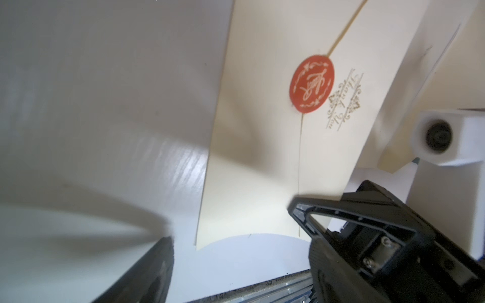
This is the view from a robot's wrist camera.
Input: On the wrist camera, does the arm need to shift up or down to be pointed dead at the round red seal sticker at (312,87)?
Output: Move up in the image.
Input: How far does the round red seal sticker at (312,87) sit to either side of the jaws (centimetres)?
Output: Close to 4.2 centimeters right.
Input: Tell me the along-axis distance from the gripper's tips to the round red seal sticker at (312,87). Give it in centimetres.
Output: 4.3 centimeters from the fingertips.
